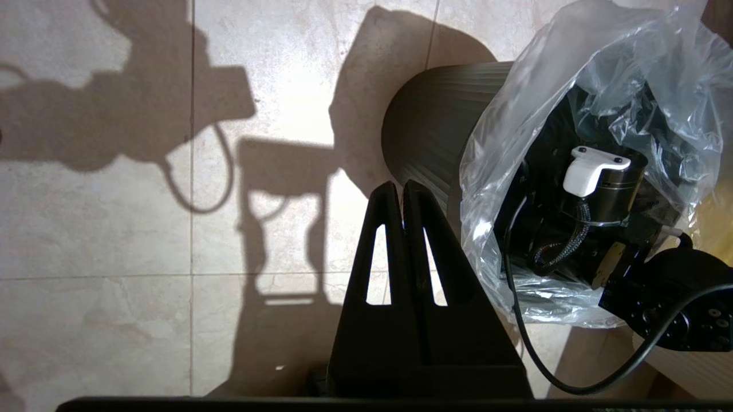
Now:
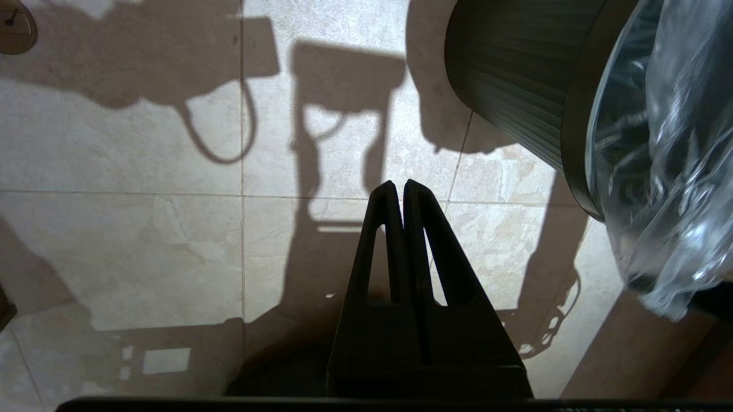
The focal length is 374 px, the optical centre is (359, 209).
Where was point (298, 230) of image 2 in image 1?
[246, 304]
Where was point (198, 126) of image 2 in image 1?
[149, 213]
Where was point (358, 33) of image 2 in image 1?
[296, 131]
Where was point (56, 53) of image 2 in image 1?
[17, 154]
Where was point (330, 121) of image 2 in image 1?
[274, 204]
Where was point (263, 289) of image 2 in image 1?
[211, 365]
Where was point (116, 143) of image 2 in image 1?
[68, 231]
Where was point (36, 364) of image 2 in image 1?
out of view
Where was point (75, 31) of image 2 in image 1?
[38, 136]
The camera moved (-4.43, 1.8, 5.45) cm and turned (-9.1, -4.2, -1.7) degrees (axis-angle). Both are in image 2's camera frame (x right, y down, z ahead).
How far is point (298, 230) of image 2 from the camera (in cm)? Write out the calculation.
Same point in image 1: (246, 304)
Lens distortion: small
Corrected for the turn = (246, 304) rotated by (9.1, 4.2, 1.7) degrees = (276, 239)
Disparity in x = 276 - 298 = -22 px
Pixels from centre = 276 - 359 = -83 px
Depth = (focal length * move right - pixels from centre * move ahead) / disparity = (374 * (-4.43) - (-83) * 5.45) / (-22) = (-1656.82 - (-452.35)) / (-22) = -1204.47 / (-22) = 54.7 cm
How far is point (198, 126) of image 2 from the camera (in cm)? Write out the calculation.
Same point in image 1: (149, 213)
Lens distortion: small
Corrected for the turn = (149, 213) rotated by (9.1, 4.2, 1.7) degrees = (182, 148)
Disparity in y = 148 - 126 = 22 px
Pixels from centre = 148 - 209 = -61 px
Depth = (focal length * move down - pixels from centre * move ahead) / disparity = (374 * 1.8 - (-61) * 5.45) / 22 = (673.2 - (-332.45)) / 22 = 1005.65 / 22 = 45.7 cm
